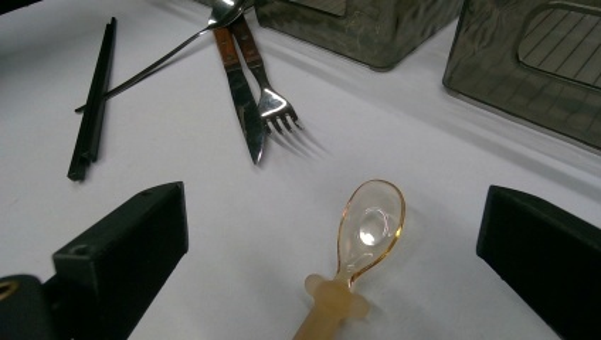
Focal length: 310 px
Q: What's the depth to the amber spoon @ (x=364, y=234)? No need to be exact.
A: roughly 0.14 m
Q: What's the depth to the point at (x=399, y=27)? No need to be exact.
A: roughly 0.20 m
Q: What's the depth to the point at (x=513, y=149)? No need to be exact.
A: roughly 0.16 m
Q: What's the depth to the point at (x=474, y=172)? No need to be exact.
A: roughly 0.16 m
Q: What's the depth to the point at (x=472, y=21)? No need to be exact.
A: roughly 0.16 m
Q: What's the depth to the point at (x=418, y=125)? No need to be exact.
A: roughly 0.18 m
